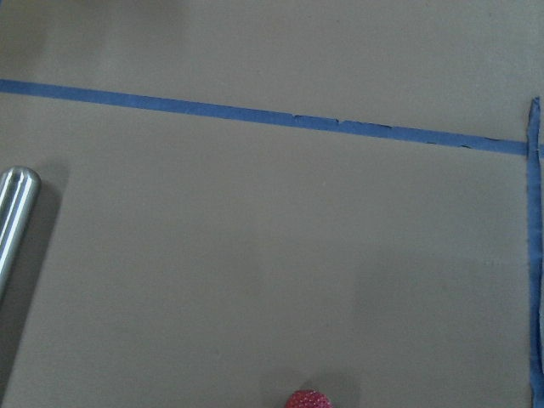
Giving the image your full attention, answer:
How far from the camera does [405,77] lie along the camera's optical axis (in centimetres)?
27.8

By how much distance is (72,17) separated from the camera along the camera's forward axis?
11.40 inches

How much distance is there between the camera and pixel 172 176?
264 millimetres

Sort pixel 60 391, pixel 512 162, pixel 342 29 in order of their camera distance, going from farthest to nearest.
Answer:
pixel 342 29, pixel 512 162, pixel 60 391

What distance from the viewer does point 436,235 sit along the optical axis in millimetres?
255

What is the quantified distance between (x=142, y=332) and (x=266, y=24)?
0.748 ft

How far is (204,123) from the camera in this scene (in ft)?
0.893

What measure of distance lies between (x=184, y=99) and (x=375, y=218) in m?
0.154

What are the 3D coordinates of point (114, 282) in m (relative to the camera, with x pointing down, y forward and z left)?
(0.048, 0.250, 0.100)

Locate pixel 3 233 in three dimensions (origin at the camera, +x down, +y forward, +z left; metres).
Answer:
(0.017, 0.242, 0.165)

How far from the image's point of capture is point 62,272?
251 millimetres

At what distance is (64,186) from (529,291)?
0.308 meters

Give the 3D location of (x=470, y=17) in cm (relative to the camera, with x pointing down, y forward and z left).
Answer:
(-13.8, 28.8, -14.5)

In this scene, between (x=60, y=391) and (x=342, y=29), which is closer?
(x=60, y=391)

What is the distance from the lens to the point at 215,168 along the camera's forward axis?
0.871 ft

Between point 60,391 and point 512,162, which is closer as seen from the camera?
point 60,391

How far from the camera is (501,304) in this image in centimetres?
24.6

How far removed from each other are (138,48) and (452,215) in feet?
0.808

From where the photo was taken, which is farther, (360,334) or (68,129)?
(68,129)

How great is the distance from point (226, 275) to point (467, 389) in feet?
0.527

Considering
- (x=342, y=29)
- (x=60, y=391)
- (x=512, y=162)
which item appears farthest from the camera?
(x=342, y=29)

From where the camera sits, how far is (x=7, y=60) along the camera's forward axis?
282 millimetres

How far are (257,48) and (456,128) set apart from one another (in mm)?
150
